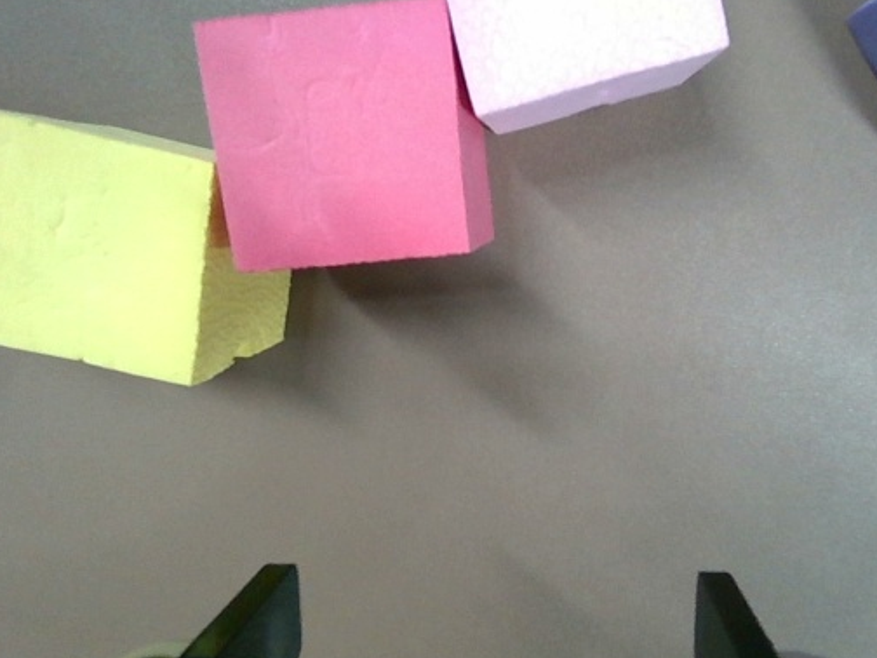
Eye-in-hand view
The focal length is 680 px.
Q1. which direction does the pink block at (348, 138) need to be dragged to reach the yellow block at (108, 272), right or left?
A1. left

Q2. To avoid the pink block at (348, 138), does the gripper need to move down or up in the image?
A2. down

